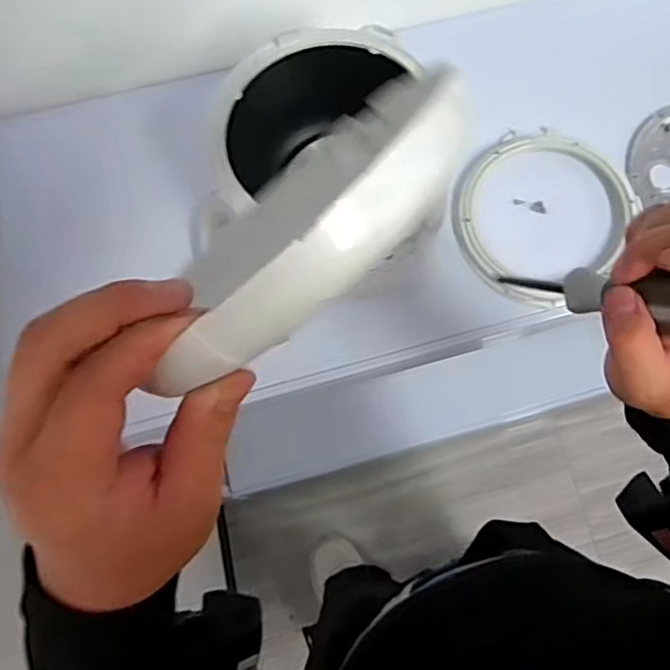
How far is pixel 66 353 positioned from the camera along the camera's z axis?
231mm

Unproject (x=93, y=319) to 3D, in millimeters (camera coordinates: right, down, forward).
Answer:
(-79, -6, 230)

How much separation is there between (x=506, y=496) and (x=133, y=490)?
4.851 ft

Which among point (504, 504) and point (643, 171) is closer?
point (643, 171)

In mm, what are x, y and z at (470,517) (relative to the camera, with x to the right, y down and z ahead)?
(345, 455, 1619)

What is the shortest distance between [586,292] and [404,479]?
4.396 ft

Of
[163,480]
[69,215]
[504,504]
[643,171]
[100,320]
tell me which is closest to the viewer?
[100,320]

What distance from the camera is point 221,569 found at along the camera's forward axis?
5.111ft

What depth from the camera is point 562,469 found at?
60.73 inches

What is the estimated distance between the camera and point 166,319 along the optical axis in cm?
23.1

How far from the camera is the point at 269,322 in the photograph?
0.231m

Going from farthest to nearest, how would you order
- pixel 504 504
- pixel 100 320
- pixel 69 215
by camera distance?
pixel 504 504 → pixel 69 215 → pixel 100 320

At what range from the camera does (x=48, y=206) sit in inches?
31.23

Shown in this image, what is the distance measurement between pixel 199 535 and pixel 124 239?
60.1 cm

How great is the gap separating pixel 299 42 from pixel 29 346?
0.433 m

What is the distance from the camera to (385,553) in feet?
5.338

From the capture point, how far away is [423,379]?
137.0cm

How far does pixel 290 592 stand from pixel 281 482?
1.019 ft

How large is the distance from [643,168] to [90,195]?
64.8 cm

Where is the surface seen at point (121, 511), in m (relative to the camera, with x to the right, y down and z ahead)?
(-0.074, 0.062, 0.249)

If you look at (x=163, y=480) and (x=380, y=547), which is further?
(x=380, y=547)

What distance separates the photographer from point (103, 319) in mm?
231

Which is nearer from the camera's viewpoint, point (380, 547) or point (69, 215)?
point (69, 215)
